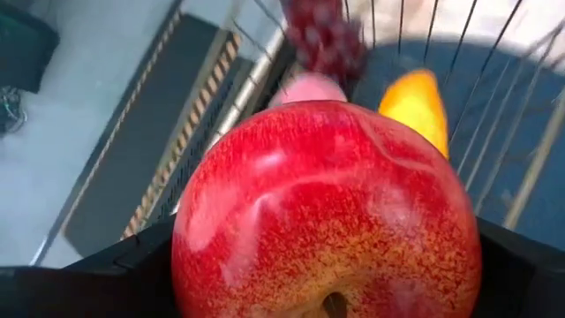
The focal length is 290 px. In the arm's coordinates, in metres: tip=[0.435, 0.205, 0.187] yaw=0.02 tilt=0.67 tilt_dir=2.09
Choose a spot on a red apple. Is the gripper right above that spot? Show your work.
Red apple: pixel (327, 212)
Going straight down, the gripper lands at: (311, 211)
Gap right in the image ≈ 0.018 m
Gap up in the image ≈ -0.003 m
Image right, in the arm's axes = (cos(yaw), sin(yaw)) = (cos(0.02), sin(0.02)) = (1.000, 0.020)
Image up, in the arm's axes = (-sin(yaw), cos(yaw)) = (-0.020, 1.000)
Move = gap right × image right + gap up × image up = 0.018 × (1.000, 0.020) + (-0.003) × (-0.020, 1.000) = (0.018, -0.003) m
Goal = tip + move = (0.435, 0.205) + (0.018, -0.003) = (0.453, 0.202) m
Distance to move = √(0.018² + (-0.003)²) = 0.018 m
Lined up (within 0.02 m)? 0.018 < 0.02, so yes
